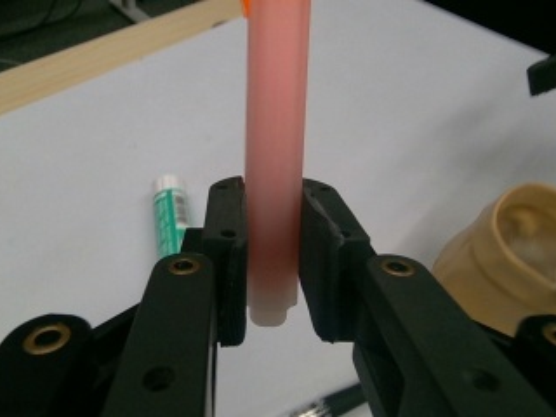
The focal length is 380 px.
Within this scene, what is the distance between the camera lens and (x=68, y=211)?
0.878ft

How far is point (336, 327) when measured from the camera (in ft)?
0.255

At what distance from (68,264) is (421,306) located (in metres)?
0.244

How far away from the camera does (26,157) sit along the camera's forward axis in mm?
292

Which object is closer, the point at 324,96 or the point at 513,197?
the point at 513,197

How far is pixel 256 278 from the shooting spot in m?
0.097

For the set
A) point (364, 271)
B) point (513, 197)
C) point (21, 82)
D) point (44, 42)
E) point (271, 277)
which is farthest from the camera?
point (44, 42)

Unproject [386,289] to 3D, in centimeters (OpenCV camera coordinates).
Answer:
(1.9, 1.4, 6.8)

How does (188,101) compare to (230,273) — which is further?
(188,101)

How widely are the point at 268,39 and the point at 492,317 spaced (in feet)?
0.692

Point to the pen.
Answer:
(327, 405)

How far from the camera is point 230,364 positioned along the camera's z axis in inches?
8.74

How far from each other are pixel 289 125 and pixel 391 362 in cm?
5.1

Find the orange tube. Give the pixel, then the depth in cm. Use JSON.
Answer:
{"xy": [277, 131], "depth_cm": 8.6}

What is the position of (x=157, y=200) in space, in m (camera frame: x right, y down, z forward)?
(-0.086, -0.006, 0.261)

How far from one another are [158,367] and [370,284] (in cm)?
4.0

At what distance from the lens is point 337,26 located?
0.486 m

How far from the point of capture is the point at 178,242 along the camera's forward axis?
0.781 ft

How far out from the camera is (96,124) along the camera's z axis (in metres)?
0.326
